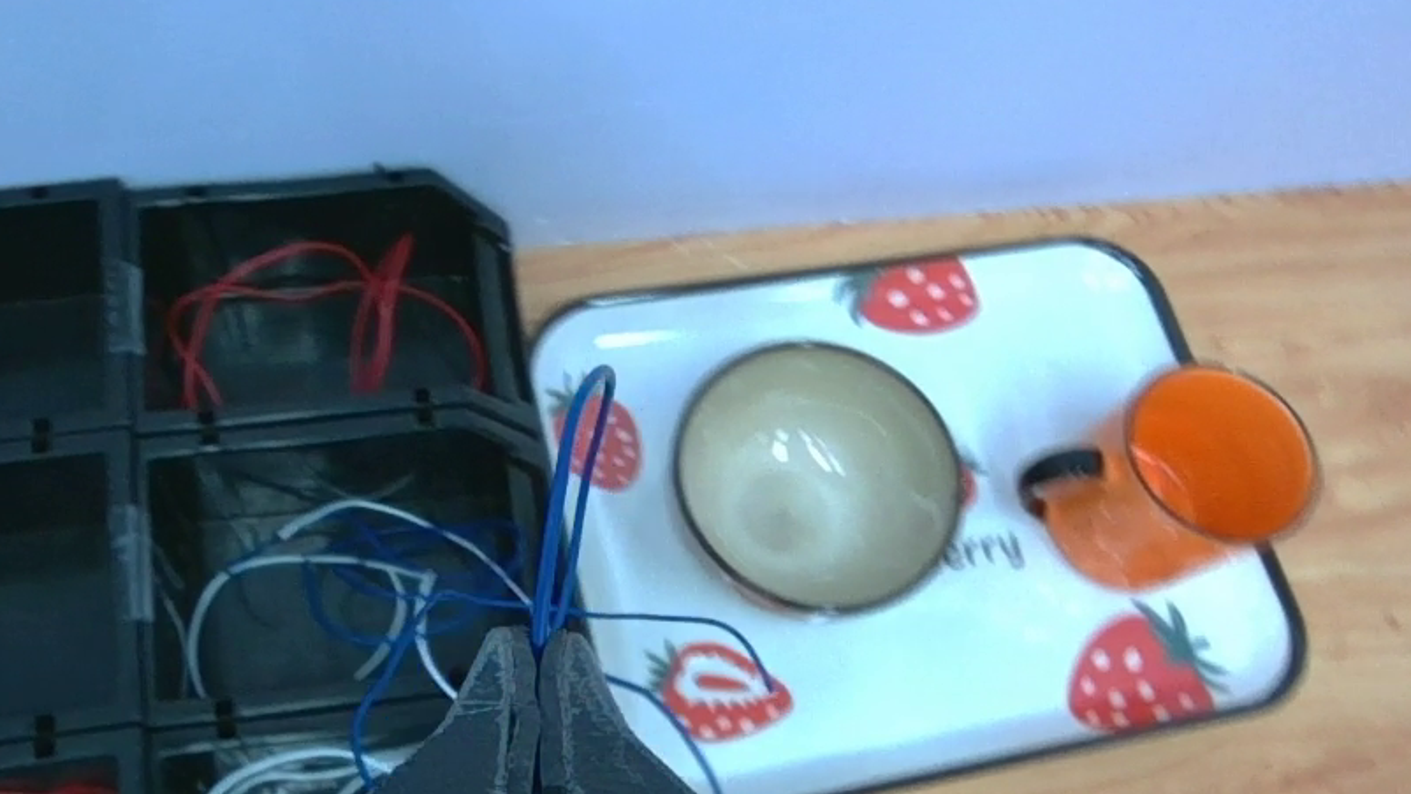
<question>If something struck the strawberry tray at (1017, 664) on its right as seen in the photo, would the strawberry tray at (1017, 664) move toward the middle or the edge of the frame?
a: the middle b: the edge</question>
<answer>a</answer>
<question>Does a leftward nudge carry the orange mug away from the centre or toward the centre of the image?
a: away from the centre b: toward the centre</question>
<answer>b</answer>
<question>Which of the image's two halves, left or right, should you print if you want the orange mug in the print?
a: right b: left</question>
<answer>a</answer>
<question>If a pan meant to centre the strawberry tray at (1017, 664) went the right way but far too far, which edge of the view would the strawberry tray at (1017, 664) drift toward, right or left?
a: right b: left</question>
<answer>b</answer>
